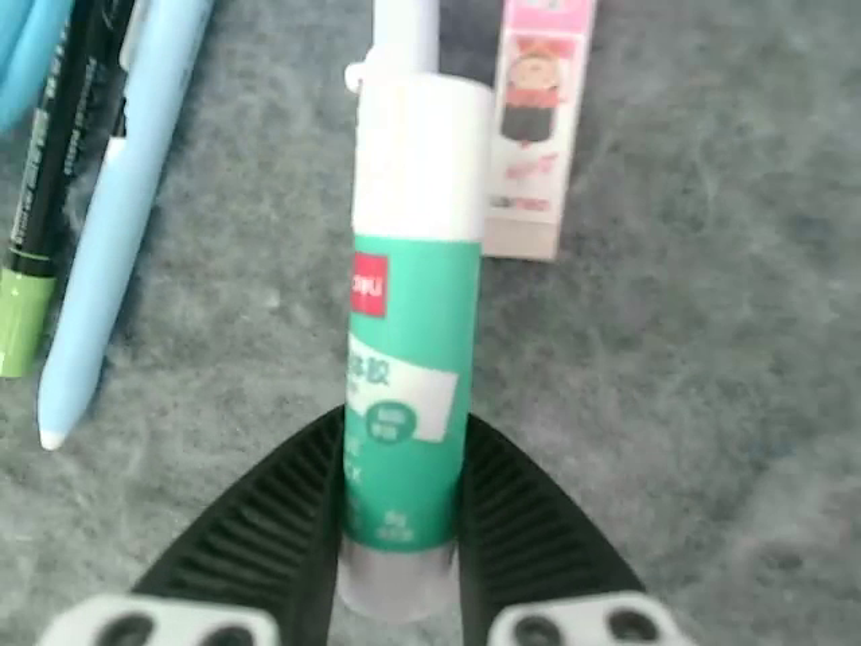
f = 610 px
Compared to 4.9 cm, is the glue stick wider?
no
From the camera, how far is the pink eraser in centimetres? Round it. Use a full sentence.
The image puts the pink eraser at a depth of 12 cm.
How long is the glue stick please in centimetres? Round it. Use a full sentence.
The object referred to as the glue stick is roughly 9 cm long.
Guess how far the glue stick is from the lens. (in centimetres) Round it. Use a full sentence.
Judging by eye, the glue stick is 10 cm from the camera.
